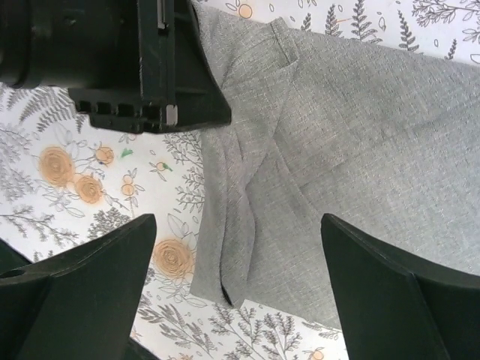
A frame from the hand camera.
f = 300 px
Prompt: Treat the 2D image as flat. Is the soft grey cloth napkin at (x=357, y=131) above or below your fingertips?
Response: The soft grey cloth napkin at (x=357, y=131) appears above the fingertips in the 2D image.

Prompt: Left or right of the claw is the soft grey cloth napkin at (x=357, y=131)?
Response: The answer is right.

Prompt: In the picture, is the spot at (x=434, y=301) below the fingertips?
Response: Yes.

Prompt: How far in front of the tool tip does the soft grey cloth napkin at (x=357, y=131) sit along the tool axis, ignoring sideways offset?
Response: About 9.6 centimetres along the axis.

